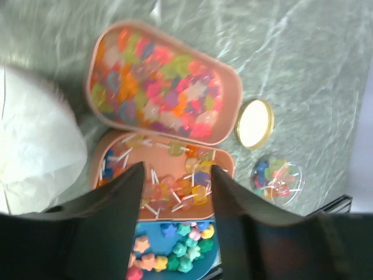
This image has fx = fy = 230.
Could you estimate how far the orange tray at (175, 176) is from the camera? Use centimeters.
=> Around 32.1 centimeters.
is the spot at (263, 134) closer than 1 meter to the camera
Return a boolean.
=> True
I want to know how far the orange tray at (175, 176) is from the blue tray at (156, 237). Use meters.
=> Around 0.095 meters.
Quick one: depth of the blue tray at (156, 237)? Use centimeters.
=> Around 32.8 centimeters.
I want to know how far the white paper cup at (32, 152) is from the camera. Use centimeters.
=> Around 13.1 centimeters.
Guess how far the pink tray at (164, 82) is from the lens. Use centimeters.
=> Around 26.4 centimeters.
